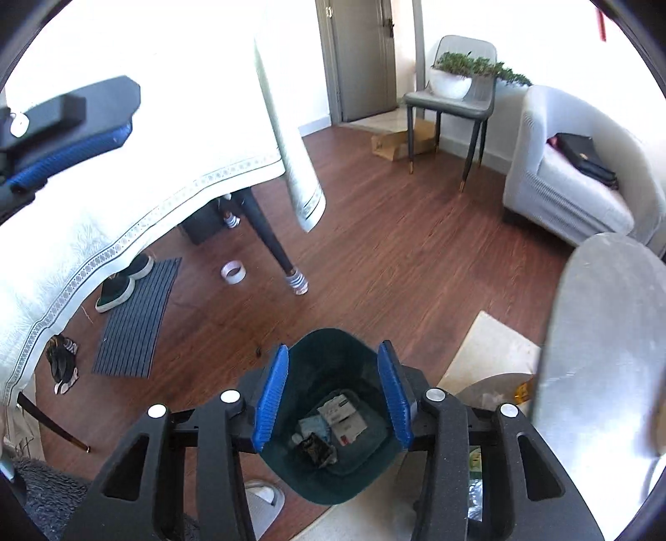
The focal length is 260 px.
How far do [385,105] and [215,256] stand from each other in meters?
2.265

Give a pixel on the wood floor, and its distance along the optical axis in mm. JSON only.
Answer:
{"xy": [396, 258], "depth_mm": 852}

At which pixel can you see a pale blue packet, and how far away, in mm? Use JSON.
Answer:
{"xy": [312, 426], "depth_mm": 514}

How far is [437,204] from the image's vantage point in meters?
1.038

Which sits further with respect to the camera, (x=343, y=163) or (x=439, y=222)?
(x=343, y=163)

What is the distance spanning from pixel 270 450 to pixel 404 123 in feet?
7.630

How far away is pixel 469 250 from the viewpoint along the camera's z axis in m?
0.839

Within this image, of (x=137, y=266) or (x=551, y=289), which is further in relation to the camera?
(x=137, y=266)

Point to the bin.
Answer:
(333, 487)

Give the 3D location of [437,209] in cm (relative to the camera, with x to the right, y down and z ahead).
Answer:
(45.5, -31.0, 101.1)

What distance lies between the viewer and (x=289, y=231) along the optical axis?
3.315ft

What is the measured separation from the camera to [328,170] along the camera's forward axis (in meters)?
1.328

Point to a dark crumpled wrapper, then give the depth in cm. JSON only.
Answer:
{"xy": [316, 449], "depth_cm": 45.8}

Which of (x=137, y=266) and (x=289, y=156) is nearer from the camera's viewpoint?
(x=289, y=156)

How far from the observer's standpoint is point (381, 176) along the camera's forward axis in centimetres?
122.8

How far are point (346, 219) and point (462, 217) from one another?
1.628 feet

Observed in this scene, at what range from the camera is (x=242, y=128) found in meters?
0.335

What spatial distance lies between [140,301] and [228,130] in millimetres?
897

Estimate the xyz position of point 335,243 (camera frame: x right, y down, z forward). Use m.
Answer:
(0.010, -0.136, 0.933)

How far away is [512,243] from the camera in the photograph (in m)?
0.841

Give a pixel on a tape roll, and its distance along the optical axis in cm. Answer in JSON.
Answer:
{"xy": [233, 271], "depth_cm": 87.0}

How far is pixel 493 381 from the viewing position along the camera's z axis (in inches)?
16.66
